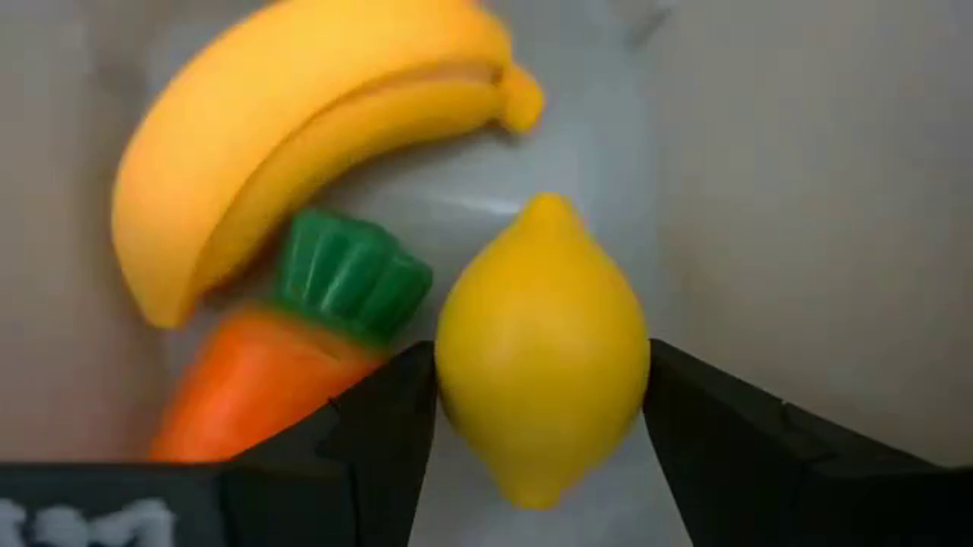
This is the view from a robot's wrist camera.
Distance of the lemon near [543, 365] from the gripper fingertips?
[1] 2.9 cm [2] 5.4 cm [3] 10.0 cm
1
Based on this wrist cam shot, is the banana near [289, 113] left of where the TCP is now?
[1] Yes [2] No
1
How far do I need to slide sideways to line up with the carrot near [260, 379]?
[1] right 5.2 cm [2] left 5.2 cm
2
